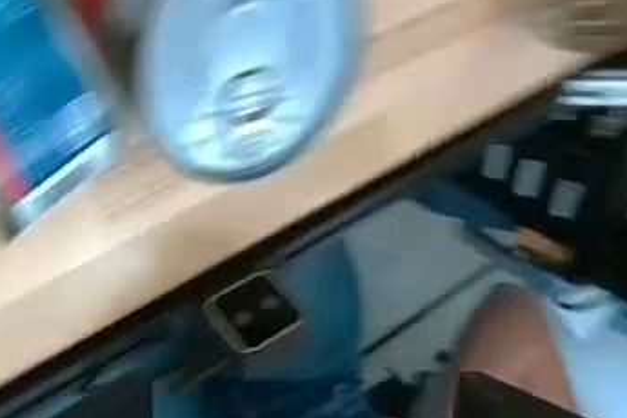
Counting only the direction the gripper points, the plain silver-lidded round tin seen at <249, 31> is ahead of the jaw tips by 111 mm.
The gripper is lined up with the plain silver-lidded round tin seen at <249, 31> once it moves 5 mm to the left and 70 mm up.
